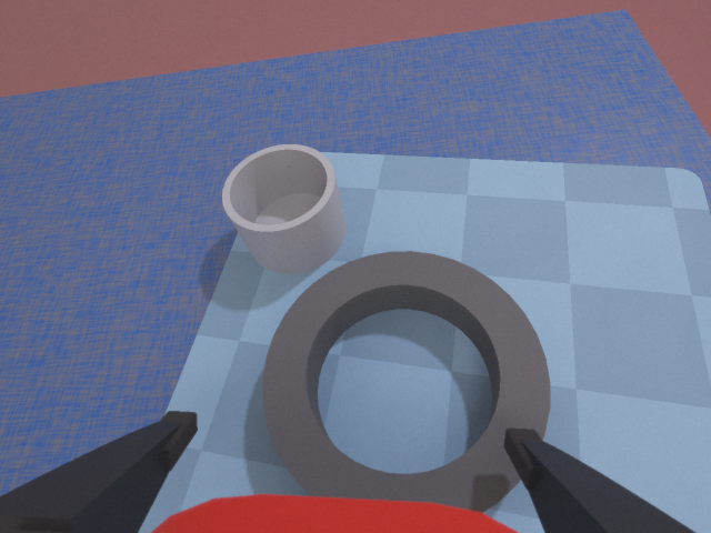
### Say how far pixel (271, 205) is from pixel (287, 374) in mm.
110mm

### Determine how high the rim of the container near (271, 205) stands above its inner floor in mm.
34mm

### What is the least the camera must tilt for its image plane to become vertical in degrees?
57 deg

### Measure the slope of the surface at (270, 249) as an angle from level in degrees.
89 deg

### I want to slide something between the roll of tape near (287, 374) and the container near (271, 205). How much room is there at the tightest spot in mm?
21mm

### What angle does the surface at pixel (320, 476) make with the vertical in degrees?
90 deg

